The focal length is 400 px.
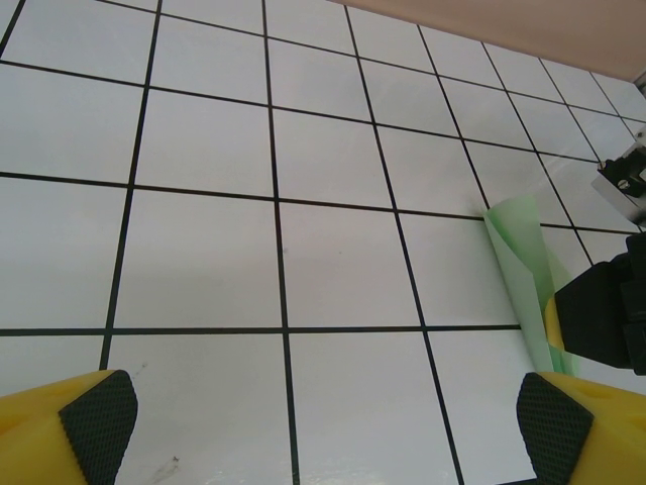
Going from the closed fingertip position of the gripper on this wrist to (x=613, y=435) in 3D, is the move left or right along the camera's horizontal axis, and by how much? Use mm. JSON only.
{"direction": "right", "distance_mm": 46}

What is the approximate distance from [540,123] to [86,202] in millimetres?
484

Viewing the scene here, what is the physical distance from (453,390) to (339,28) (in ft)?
1.276

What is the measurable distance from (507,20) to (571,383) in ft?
2.038

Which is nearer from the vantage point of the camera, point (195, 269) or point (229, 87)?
point (195, 269)

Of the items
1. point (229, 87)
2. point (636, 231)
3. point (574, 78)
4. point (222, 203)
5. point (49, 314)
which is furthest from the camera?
point (574, 78)

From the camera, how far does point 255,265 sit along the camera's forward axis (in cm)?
26.5

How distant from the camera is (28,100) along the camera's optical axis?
0.276 m

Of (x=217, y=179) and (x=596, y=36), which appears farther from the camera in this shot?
(x=596, y=36)

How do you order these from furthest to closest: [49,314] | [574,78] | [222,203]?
[574,78], [222,203], [49,314]

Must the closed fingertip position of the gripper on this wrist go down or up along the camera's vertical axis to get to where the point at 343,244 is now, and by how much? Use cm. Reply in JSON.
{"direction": "up", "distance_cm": 3.5}

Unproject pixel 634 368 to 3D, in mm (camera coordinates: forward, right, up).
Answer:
(193, 153, -60)

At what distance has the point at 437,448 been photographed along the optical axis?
24.0 centimetres

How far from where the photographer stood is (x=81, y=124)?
279 millimetres

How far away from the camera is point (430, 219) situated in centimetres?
33.6

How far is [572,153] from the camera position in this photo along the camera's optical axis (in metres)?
0.465

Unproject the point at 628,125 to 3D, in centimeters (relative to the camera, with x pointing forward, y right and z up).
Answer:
(54.8, 42.6, 16.5)

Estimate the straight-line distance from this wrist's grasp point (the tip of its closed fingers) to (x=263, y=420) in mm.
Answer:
143

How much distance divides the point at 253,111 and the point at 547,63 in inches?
18.57

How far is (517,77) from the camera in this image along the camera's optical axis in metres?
0.519

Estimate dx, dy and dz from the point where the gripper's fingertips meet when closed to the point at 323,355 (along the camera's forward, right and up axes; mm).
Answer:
(154, 0, -34)

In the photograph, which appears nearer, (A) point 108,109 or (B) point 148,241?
(B) point 148,241

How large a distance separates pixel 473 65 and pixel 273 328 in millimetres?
435

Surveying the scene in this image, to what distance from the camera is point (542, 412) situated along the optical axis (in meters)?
0.083

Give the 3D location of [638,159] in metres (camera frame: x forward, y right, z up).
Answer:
(0.226, 0.182, 0.049)

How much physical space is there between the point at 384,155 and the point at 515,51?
1.210 feet

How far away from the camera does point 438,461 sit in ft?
0.775
